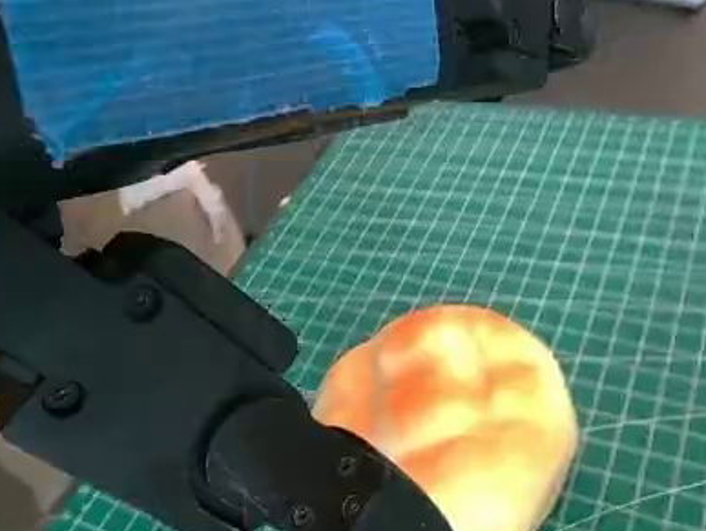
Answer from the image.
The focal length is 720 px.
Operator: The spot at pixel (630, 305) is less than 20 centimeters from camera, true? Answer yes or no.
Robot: No.
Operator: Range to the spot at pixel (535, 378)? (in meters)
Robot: Around 0.20 meters.
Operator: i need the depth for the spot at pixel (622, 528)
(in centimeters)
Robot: Roughly 20 centimeters.
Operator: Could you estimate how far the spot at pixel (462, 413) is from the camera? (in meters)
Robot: Maybe 0.19 meters.
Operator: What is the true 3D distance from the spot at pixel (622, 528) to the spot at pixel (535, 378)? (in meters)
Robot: Estimated: 0.05 meters.
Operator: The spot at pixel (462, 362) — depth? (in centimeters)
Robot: Approximately 20 centimeters.
